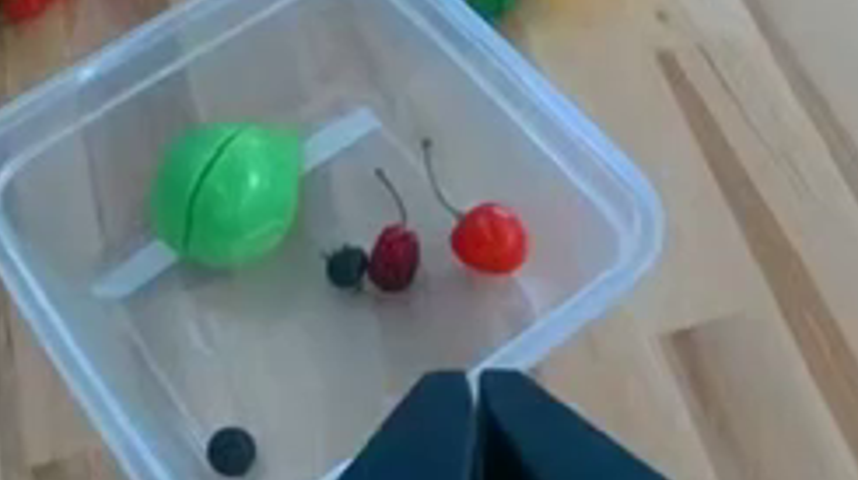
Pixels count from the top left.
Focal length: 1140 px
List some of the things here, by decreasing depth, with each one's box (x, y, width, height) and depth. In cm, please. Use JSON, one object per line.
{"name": "red toy cherry", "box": [368, 168, 52, 126], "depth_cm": 39.0}
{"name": "red toy cherry", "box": [424, 140, 105, 137], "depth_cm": 38.6}
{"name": "green toy fruit", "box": [151, 123, 150, 147], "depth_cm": 37.6}
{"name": "toy blueberry", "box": [207, 427, 49, 53], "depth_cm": 36.6}

